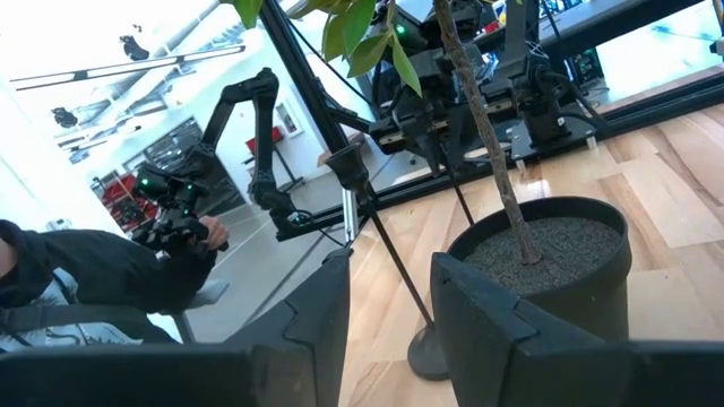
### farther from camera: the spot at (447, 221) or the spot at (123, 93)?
The spot at (123, 93) is further away.

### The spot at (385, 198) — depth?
76.8 cm from the camera.

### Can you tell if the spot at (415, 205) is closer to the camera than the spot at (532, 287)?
No.

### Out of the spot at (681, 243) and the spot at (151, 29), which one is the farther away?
That's the spot at (151, 29).

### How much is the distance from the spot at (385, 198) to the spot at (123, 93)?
They're about 360.1 cm apart.

